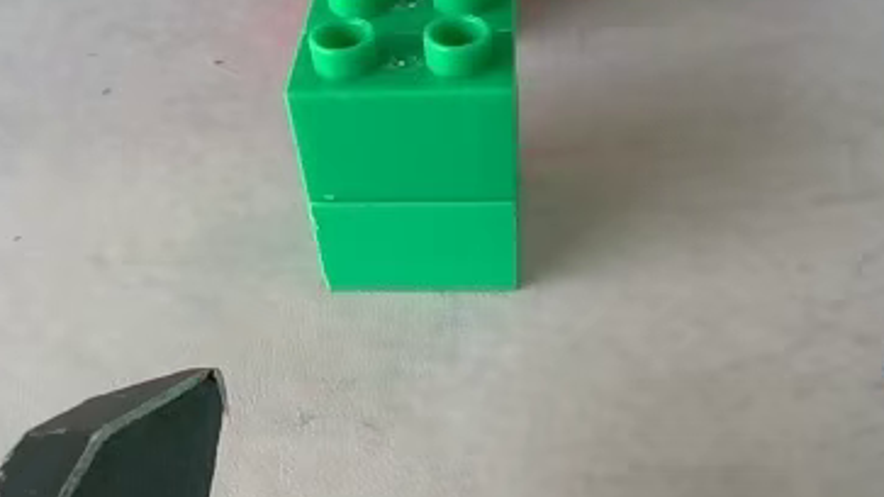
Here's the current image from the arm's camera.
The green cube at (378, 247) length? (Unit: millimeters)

30

